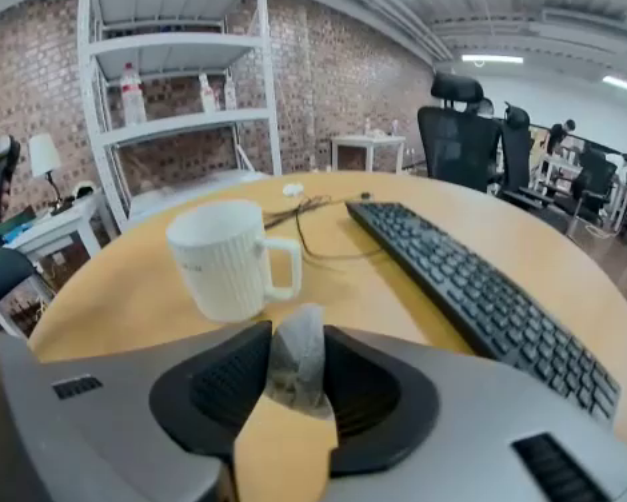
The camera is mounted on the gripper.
deeper of the spot at pixel column 383, row 106 and the spot at pixel column 475, row 164 = spot at pixel column 383, row 106
distance from camera to the spot at pixel column 204, row 83 (millimeters) = 712
farther object (the spot at pixel column 450, row 281 | the spot at pixel column 178, row 55) = spot at pixel column 178, row 55
point-to-point distance the spot at pixel column 178, row 55–the spot at pixel column 204, row 83 (millimeters) = 277
less depth (the spot at pixel column 303, row 54 vs the spot at pixel column 339, row 96) = spot at pixel column 303, row 54
3D distance between the spot at pixel column 475, row 164 and the spot at pixel column 450, row 281 (millimeters) = 1146
